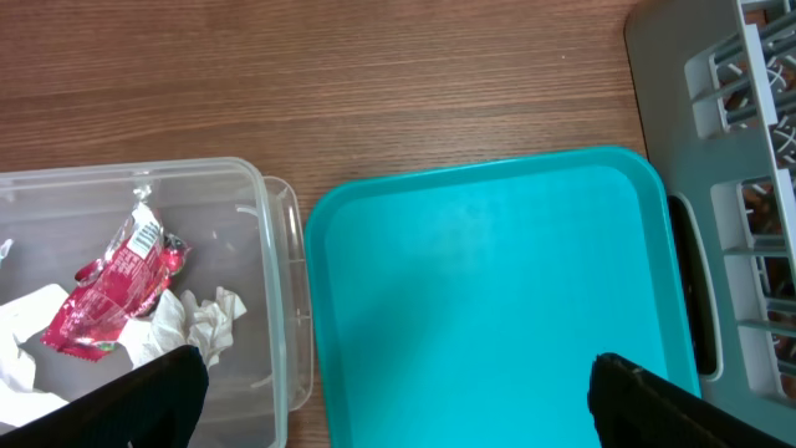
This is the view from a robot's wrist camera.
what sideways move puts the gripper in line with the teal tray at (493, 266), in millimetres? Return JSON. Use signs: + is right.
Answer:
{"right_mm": 80}
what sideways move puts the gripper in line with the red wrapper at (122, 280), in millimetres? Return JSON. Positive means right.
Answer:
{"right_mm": -205}
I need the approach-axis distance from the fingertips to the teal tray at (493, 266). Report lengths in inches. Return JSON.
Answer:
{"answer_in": 8.7}
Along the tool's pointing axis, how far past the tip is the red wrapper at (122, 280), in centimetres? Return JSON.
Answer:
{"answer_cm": 17.8}
